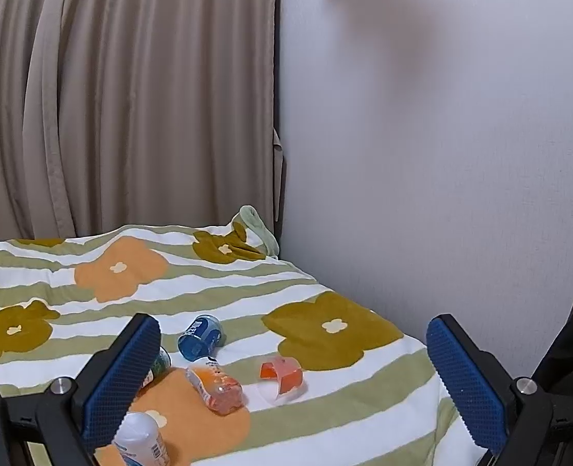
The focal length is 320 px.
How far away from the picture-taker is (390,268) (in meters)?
0.796

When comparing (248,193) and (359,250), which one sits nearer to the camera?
(359,250)

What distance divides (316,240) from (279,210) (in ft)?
0.914

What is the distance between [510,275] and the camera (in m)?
0.491

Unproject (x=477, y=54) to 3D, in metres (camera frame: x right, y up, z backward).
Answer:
(0.379, 0.351, -0.471)

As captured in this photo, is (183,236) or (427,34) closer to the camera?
(427,34)

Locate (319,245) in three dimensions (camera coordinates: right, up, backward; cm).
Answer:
(11.3, -4.4, -108.9)

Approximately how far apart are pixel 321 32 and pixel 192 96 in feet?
1.775

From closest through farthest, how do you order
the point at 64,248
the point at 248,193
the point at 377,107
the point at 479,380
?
the point at 479,380, the point at 377,107, the point at 64,248, the point at 248,193

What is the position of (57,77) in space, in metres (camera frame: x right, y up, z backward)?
(-0.852, 0.570, -0.840)

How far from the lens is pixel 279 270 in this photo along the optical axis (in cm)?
91.4

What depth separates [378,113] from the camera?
0.759 metres

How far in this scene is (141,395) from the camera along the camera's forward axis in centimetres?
41.3

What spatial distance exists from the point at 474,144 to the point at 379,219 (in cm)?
33.8

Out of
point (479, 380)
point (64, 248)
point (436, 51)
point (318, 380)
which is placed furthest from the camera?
point (64, 248)

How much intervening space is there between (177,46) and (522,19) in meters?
1.138

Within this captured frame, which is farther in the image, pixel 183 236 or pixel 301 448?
pixel 183 236

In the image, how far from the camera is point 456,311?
615 mm

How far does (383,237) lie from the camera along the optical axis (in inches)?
31.83

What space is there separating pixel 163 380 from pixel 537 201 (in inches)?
27.89

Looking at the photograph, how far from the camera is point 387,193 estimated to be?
2.552 feet

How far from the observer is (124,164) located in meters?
1.098

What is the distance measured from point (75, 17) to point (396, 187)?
1.298m
